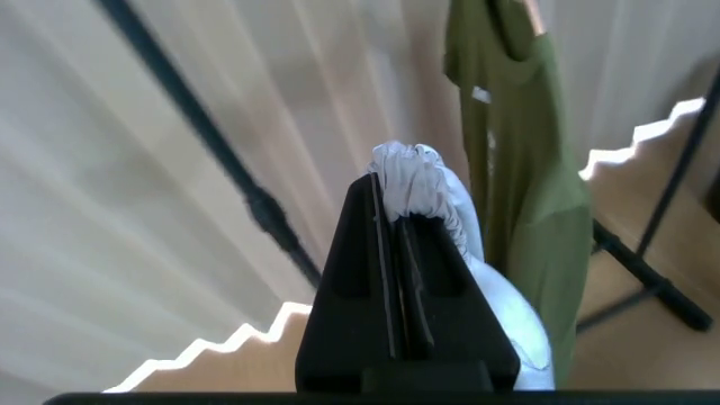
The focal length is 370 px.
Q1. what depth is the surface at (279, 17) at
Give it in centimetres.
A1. About 55.6 cm.

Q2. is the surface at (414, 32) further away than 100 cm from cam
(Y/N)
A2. N.

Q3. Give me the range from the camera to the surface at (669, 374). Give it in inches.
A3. About 34.0 in.

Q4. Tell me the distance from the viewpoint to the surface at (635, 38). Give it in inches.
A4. About 31.3 in.

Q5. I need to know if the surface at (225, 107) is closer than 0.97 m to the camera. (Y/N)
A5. Y.

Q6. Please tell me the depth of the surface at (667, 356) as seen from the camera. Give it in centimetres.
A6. About 88.4 cm.

